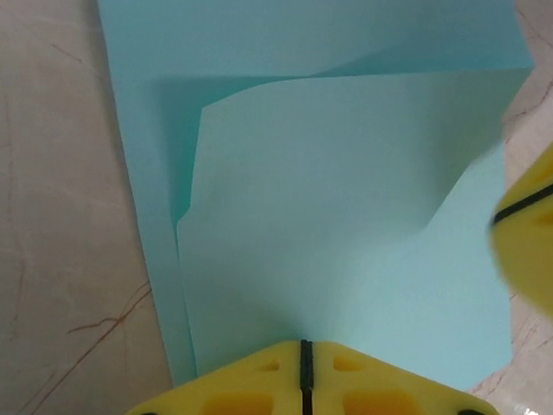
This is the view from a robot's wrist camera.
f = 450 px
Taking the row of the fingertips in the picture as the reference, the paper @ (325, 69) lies above it.
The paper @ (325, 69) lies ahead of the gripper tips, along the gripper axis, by 2 centimetres.
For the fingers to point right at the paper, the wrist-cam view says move up.
